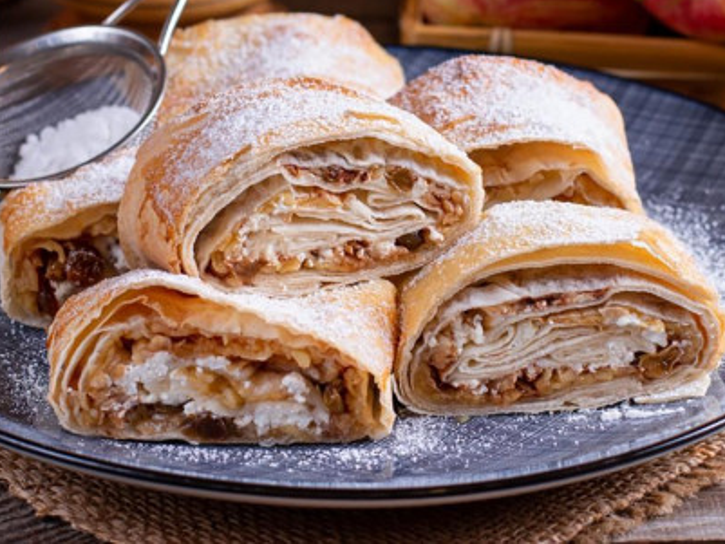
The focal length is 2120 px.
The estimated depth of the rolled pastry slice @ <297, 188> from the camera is 0.557 metres.
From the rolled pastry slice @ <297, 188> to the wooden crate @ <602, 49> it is 0.188 metres.
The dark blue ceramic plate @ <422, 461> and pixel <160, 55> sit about 0.194 metres from each other.
